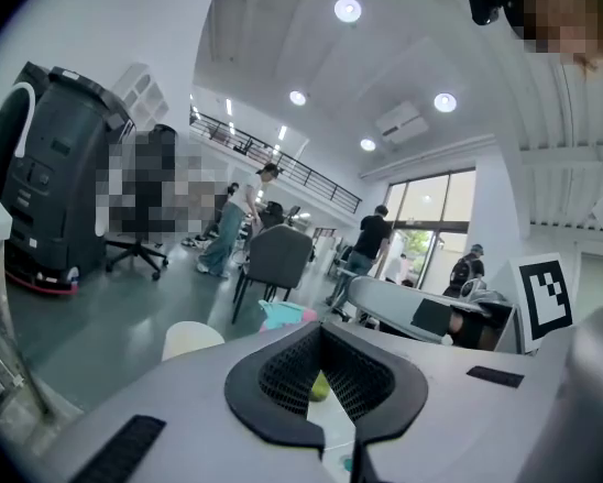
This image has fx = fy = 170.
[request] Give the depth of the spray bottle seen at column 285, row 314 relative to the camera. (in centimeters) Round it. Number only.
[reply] 21
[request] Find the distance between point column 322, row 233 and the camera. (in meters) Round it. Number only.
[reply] 7.85
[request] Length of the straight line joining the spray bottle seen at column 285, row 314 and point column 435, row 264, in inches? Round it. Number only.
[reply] 184
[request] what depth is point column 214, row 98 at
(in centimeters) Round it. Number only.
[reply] 484
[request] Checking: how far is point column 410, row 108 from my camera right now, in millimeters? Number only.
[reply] 3084
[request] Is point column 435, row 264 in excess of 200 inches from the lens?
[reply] no
